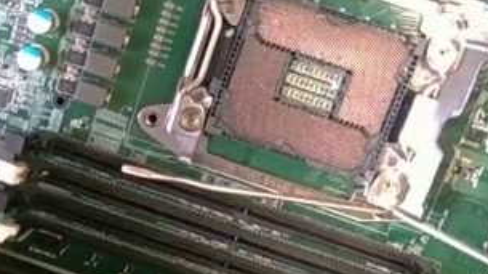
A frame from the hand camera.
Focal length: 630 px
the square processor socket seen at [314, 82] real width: 6 centimeters
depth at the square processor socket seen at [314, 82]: 21 centimeters
